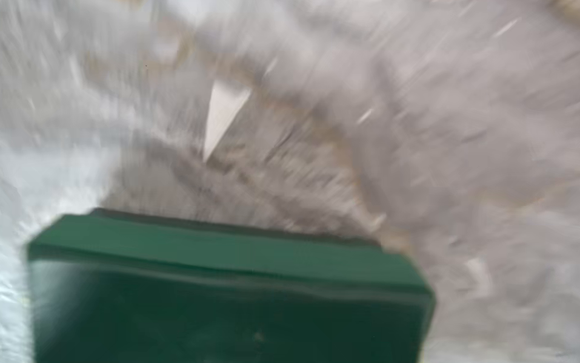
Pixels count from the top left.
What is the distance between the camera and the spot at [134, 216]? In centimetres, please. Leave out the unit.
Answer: 11.5
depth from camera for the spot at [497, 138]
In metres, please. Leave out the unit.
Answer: 0.117
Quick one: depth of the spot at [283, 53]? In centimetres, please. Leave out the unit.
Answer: 10.9
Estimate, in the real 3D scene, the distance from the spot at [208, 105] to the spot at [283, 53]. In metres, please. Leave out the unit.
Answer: 0.024
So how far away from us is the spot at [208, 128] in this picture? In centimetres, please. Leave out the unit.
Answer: 11.2
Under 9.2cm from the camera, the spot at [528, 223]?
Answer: No.
